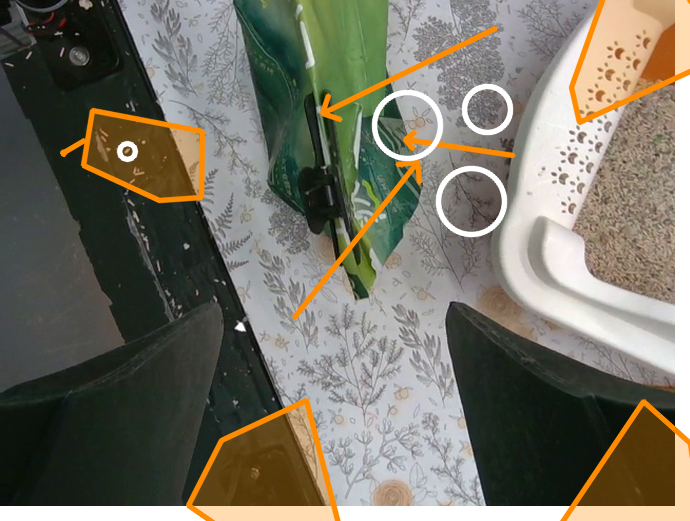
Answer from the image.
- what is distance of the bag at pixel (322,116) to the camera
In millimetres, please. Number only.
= 218
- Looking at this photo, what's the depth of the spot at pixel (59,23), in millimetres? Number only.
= 403
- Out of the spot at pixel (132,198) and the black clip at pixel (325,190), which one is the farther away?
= spot at pixel (132,198)
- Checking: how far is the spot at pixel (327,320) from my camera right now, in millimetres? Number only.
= 410
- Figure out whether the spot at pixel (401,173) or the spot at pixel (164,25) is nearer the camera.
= spot at pixel (401,173)
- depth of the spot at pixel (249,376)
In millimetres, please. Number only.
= 415
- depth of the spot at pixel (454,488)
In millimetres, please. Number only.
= 411
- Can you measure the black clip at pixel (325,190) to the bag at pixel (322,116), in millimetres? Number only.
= 39
